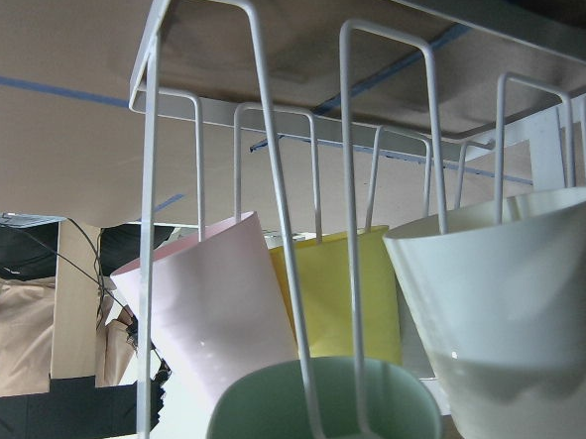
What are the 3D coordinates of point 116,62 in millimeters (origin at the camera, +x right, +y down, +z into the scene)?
(-82, -73, 214)

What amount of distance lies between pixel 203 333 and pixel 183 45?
12.4 centimetres

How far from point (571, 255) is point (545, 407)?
50 millimetres

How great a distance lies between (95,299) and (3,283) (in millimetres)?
550

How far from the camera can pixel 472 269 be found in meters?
0.149

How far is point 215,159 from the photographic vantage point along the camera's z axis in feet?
1.181

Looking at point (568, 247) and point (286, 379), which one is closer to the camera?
point (568, 247)

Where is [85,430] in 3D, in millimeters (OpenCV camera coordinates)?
(-501, 511, 1111)

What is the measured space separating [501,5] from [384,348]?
170 millimetres

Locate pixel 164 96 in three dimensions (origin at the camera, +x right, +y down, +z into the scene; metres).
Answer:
(-0.066, -0.063, 0.236)

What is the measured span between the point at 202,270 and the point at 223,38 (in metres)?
0.098

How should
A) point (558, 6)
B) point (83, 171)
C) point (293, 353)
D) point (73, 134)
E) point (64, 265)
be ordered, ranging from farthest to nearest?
1. point (64, 265)
2. point (83, 171)
3. point (73, 134)
4. point (293, 353)
5. point (558, 6)

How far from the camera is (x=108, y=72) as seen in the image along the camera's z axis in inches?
8.74

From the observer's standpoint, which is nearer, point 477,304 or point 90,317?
point 477,304

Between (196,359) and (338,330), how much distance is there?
0.074 meters

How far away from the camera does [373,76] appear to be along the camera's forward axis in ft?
0.751

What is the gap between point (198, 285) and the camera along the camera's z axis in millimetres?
192

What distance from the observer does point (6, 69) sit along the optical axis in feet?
0.711

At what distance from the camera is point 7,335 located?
1478 mm

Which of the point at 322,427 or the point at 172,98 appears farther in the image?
the point at 172,98

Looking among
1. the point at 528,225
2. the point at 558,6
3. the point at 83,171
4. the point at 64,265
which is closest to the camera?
the point at 528,225

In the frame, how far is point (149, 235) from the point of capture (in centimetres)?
17.9

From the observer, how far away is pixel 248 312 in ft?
0.668
